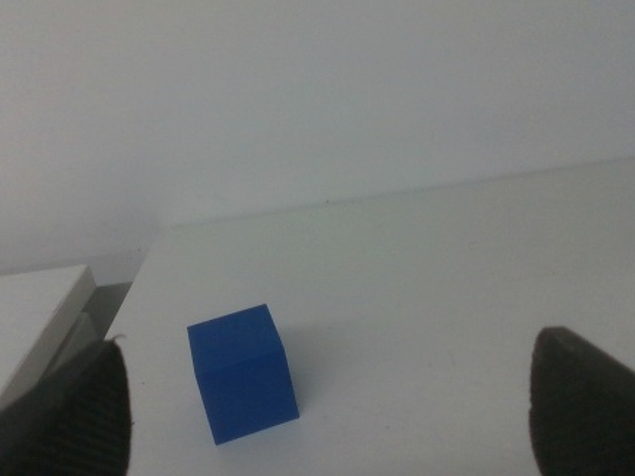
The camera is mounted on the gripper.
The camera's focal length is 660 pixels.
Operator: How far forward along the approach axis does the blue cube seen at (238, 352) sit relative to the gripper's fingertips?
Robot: I'd say 21 cm.
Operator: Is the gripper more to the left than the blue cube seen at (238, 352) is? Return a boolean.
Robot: false
